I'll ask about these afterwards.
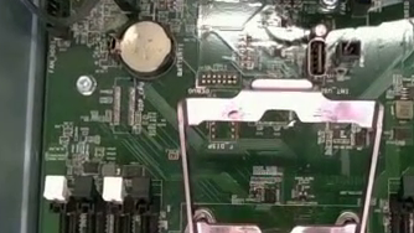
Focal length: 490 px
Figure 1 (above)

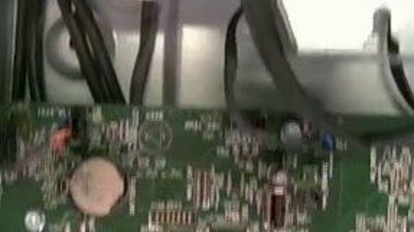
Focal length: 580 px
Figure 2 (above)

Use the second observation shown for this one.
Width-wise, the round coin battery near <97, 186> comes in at 0.8 in.
